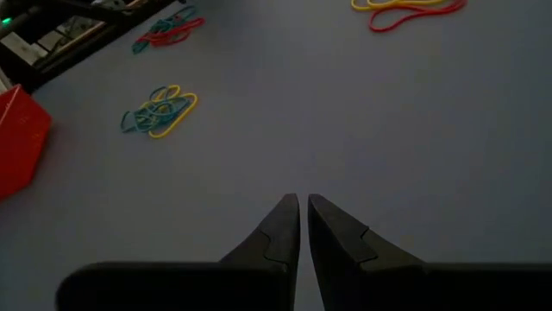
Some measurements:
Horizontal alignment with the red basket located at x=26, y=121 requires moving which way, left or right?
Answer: Should be left.
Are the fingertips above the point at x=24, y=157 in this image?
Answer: No.
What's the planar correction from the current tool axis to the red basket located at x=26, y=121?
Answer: It's 34.7cm left and 2.9cm down in the gripper's frame.
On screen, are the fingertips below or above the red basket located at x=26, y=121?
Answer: The fingertips appear below the red basket located at x=26, y=121 in the frame.
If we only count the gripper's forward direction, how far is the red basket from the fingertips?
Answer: 26.7cm from the fingertips.
